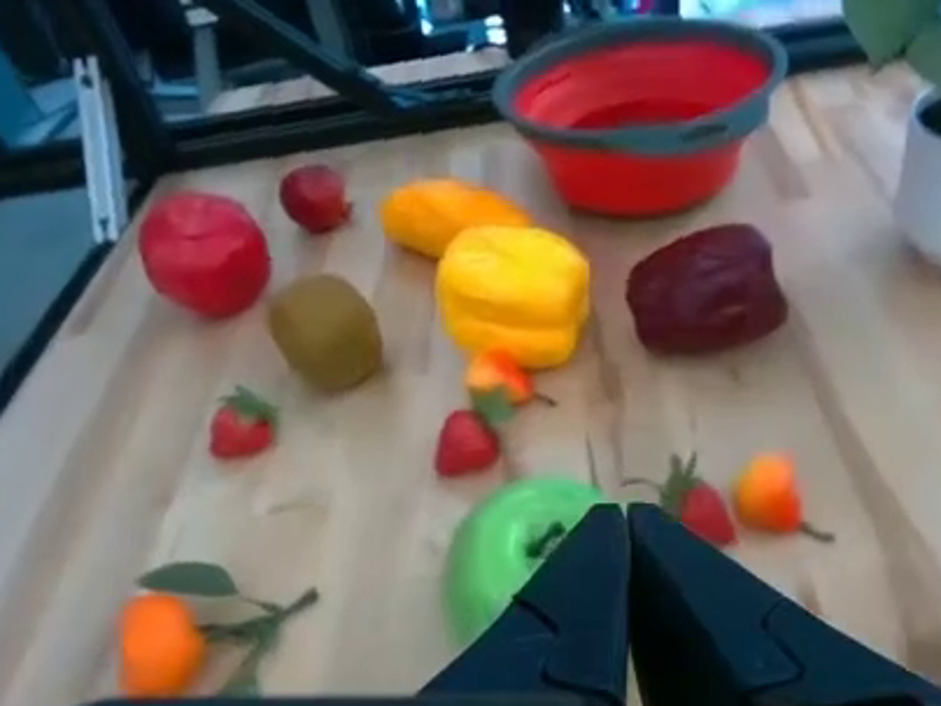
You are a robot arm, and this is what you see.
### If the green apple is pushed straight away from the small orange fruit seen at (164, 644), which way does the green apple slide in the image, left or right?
right

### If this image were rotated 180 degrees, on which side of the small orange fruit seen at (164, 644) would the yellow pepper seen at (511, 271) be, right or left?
left

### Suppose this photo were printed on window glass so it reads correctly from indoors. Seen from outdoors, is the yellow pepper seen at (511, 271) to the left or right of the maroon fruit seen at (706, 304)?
right

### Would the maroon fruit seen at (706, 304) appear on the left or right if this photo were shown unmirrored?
right

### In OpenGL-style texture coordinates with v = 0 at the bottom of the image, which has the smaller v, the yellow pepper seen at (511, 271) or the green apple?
the green apple

